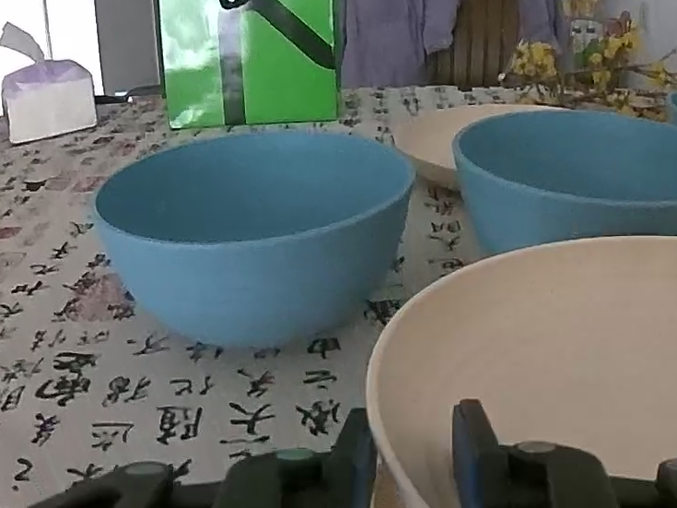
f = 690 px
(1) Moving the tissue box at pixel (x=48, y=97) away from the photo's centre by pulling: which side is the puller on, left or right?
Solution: left
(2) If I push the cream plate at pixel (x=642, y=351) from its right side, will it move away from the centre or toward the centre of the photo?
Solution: toward the centre
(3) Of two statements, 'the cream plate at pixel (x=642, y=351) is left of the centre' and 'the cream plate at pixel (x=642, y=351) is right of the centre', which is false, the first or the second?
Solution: the first
